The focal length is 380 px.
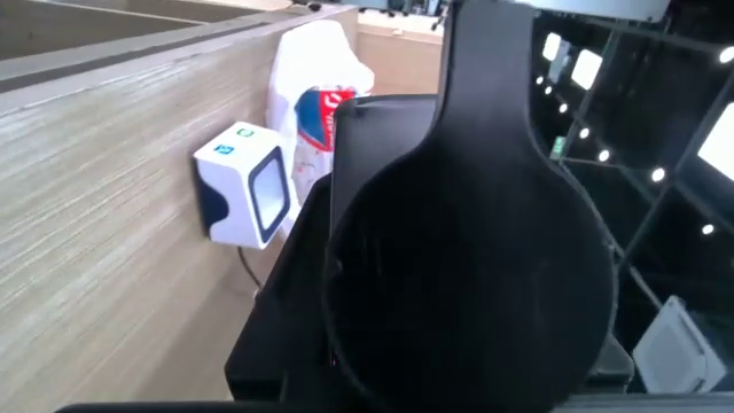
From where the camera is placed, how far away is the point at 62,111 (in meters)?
0.229

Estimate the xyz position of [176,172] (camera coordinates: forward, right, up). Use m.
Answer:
(0.349, -0.177, 0.030)

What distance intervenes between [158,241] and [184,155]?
3.28 inches

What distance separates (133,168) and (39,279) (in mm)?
99

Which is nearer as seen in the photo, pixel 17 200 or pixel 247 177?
pixel 17 200

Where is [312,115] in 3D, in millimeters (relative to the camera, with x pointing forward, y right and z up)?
(503, -72, 120)

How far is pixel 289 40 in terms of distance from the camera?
50.0 cm

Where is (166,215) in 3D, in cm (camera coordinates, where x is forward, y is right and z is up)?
(34.8, -18.5, -1.0)

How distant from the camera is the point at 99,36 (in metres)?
0.712

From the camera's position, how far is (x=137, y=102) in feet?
0.937

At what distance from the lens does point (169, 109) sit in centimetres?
32.1

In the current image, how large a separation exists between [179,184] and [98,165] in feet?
0.312

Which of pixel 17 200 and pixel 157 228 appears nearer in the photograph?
pixel 17 200

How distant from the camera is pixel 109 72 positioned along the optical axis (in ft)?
0.870

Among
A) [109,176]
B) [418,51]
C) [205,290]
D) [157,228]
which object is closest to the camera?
[109,176]

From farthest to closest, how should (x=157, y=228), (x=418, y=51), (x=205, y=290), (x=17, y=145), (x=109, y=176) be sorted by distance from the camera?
(x=418, y=51)
(x=205, y=290)
(x=157, y=228)
(x=109, y=176)
(x=17, y=145)

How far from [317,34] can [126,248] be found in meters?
0.367

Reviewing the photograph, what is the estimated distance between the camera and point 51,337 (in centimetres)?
25.3

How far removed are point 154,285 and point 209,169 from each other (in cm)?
12.0

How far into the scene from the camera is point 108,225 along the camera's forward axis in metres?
0.282

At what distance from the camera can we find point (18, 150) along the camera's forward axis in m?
0.209

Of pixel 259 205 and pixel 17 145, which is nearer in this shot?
pixel 17 145

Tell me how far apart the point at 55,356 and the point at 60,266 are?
0.216 ft
